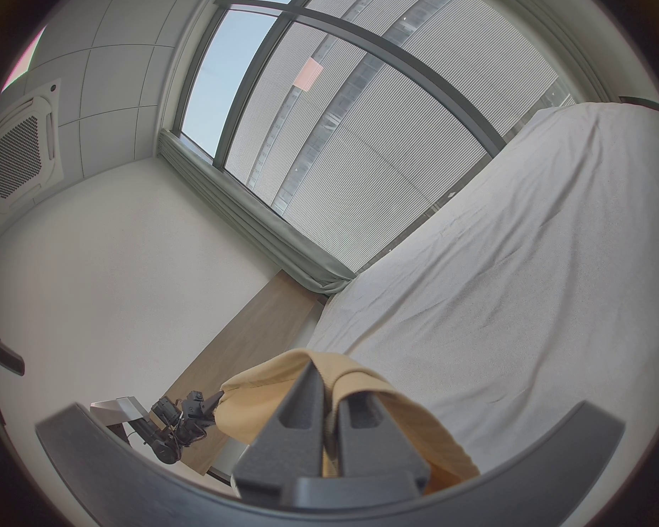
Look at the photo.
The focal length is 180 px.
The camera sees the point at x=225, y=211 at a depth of 1431 millimeters.
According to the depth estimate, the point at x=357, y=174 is 1140 millimeters from the camera.
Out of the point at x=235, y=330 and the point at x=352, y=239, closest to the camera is the point at x=235, y=330.
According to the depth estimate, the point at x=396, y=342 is 505 millimeters from the camera.
